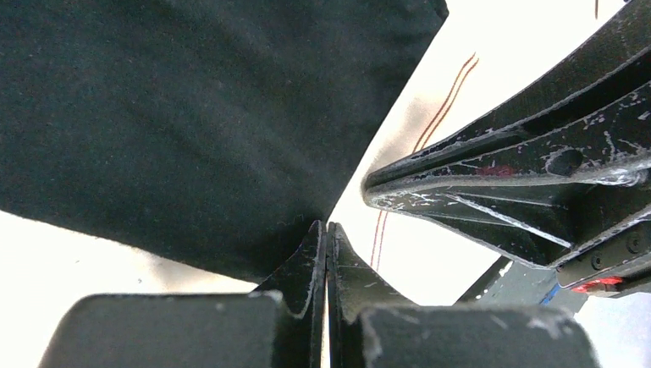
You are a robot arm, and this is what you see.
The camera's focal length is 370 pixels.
From this vantage point, how far off is point (25, 220)? Roughly is fine. -> Around 101 millimeters
What's the as-the-crow-flies distance from point (25, 220) to point (572, 68)? Roughly is fine. -> Around 167 millimeters
Now find how far point (340, 57) is from point (13, 189). Roughly is fine. -> Around 111 millimeters
As seen in the photo, which lies farther from the camera: point (231, 69) or point (13, 189)? -> Point (231, 69)
Which one is deeper in the image, point (340, 57) or point (572, 68)? -> Point (340, 57)
How far off is point (526, 216) from whoever took this picture? Roughly is fine. -> Around 134 millimeters
